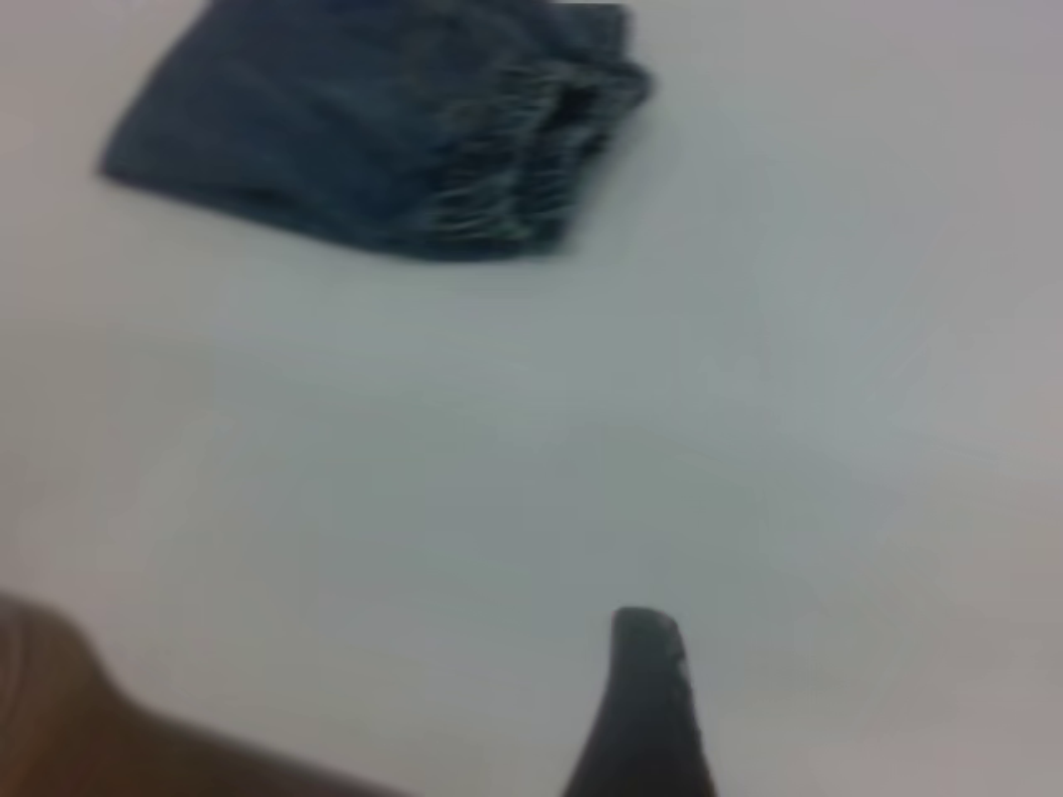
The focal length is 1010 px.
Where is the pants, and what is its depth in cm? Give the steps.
Pixel: (384, 125)
Opposite edges: (115, 131), (620, 131)
Span in the image = 620 - 115 = 505 px
True span: about 27.8 cm
Distance = focal length * true span / span in the image = 1010 * 27.8 / 505 = 55.6 cm
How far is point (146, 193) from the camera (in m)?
0.560
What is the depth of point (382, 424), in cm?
47.9
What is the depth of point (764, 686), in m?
0.413
